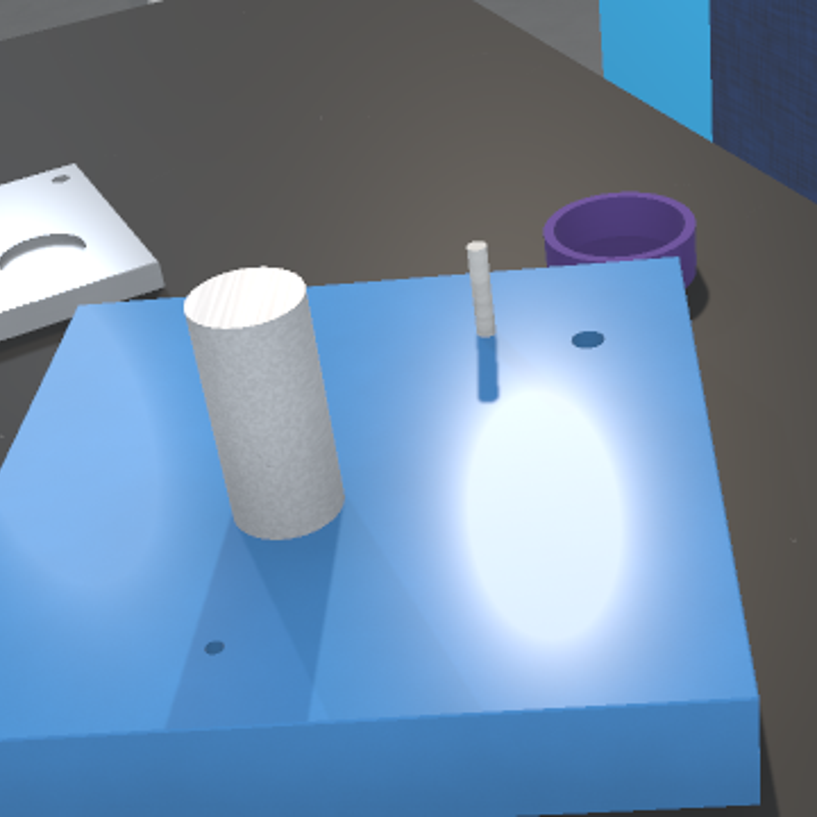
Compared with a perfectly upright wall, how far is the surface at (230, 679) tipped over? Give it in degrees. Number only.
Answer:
90
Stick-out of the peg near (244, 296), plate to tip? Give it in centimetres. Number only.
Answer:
6.3
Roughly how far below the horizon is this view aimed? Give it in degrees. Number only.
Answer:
33
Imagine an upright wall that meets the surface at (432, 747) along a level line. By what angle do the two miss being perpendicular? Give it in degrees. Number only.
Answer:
90
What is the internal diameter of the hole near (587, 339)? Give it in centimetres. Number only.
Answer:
1.0
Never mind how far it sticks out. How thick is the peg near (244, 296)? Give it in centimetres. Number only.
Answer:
3.0
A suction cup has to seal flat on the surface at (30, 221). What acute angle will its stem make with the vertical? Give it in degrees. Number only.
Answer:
0
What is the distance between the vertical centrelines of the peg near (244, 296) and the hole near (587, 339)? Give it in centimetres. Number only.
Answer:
10.9
